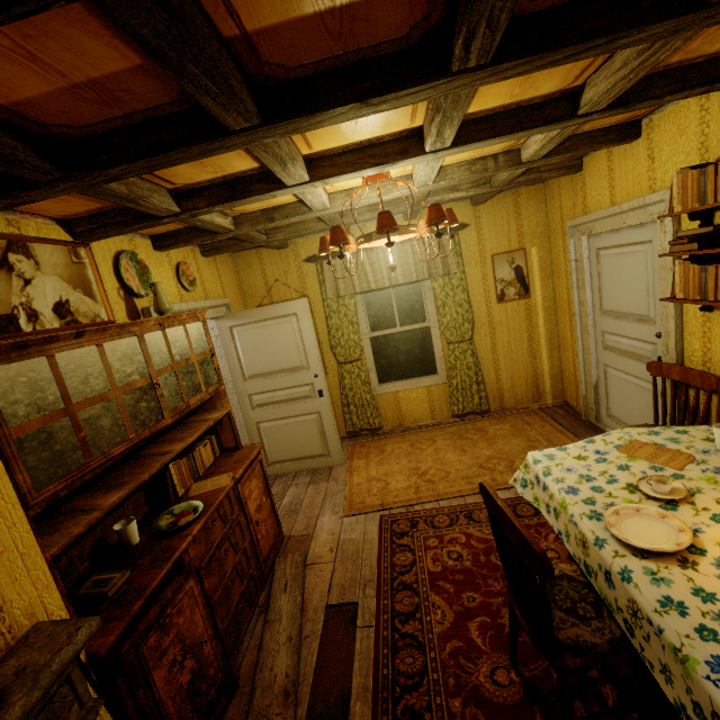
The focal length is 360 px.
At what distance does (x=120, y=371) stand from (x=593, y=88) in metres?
2.87

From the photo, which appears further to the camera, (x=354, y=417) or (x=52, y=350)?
(x=354, y=417)

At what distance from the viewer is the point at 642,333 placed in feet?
10.6

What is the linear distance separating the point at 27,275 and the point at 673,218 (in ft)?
13.6

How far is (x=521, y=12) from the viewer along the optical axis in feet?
4.07

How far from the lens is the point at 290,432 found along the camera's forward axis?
4.44m

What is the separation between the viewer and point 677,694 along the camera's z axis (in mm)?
1147

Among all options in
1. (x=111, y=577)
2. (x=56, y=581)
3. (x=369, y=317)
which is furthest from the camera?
(x=369, y=317)

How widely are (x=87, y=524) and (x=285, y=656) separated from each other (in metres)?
1.44

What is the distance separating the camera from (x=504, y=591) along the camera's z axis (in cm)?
238

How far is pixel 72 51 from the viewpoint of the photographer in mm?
1009

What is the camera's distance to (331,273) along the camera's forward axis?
4.68 metres

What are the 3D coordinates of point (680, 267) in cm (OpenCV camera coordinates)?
(207, -60, 233)

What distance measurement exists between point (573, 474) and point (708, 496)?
0.55m

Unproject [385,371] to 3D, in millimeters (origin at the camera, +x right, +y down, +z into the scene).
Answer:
(364, 170, 5172)

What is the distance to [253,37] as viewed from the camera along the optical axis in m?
1.10

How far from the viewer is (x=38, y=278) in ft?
6.85

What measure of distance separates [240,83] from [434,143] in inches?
47.5

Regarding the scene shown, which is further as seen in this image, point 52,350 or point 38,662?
point 52,350

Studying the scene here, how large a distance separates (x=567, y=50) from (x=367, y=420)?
4365mm

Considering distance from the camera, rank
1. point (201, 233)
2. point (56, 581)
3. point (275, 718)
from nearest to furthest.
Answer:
point (56, 581) < point (275, 718) < point (201, 233)

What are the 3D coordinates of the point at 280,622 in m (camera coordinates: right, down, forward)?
(-0.54, 1.79, 2.45)

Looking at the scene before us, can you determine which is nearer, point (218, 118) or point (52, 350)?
point (218, 118)
